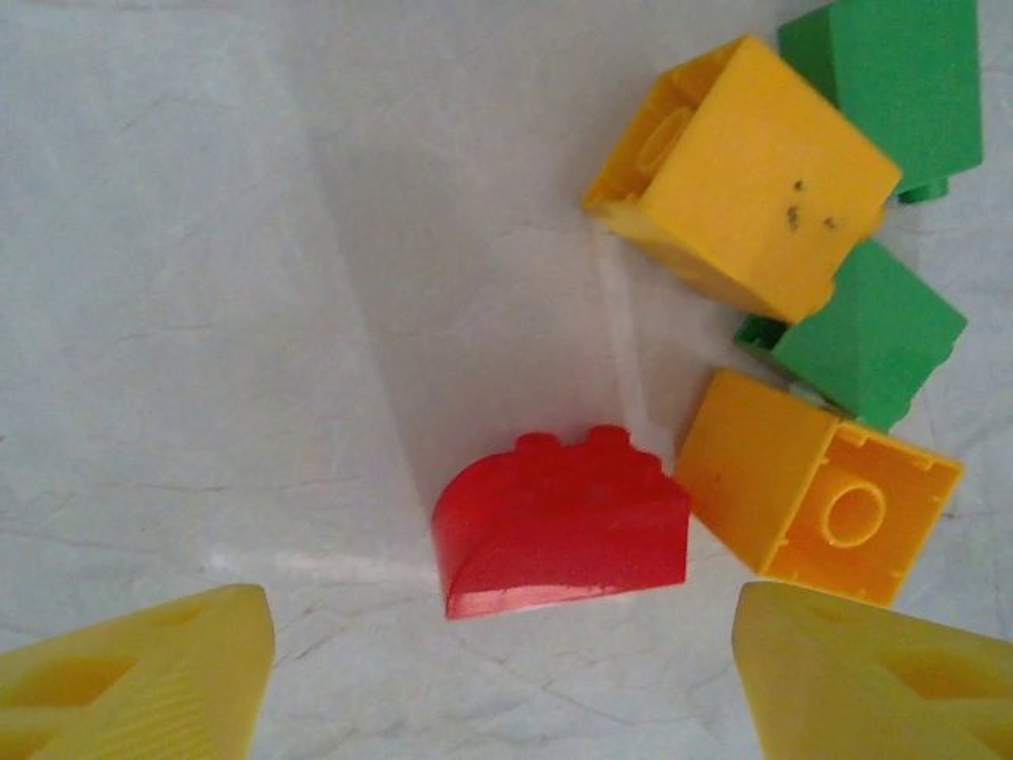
Prompt: If the photo is revealed on screen with an upward wipe, which of the red lego at (546, 521) or the green brick at (874, 344) shows up first?
Response: the red lego

Prompt: If this photo were flipped top-to-bottom, would the yellow lego at (736, 178) appear to the left or right of the red lego at (546, 521)?
Response: right

Prompt: If a banner gradually covered the image from the top down, which of the red lego at (546, 521) or the green brick at (874, 344) would be hidden first?
Response: the green brick

Prompt: A point further along the ray from the red lego at (546, 521) past the green brick at (874, 344) lies on which side of the green brick at (874, 344), right or left?
Response: right

